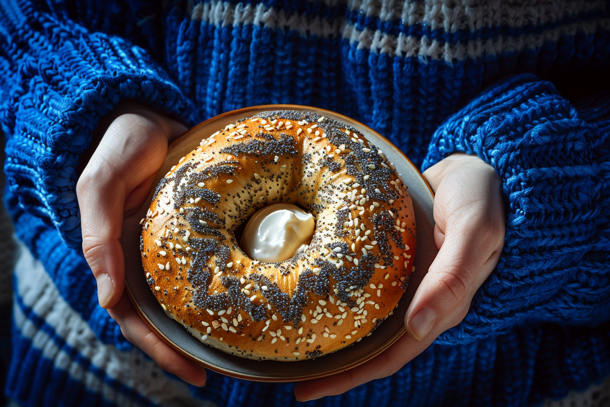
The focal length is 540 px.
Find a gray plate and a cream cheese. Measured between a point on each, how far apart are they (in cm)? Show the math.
Gray plate: at (277, 366), depth ≈ 25.3 cm
Cream cheese: at (277, 232), depth ≈ 26.8 cm
Gap across the image ≈ 6.1 cm
Depth gap = 26.8 - 25.3 = 1.5 cm
Total distance = sqrt(gap across the image^2 + depth gap^2) = sqrt(6.1^2 + 1.5^2) = 6.3 cm
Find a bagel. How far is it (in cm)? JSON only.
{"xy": [301, 281], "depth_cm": 25.2}
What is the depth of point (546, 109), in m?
0.27
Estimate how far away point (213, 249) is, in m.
0.26
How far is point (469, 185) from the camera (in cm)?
26.1
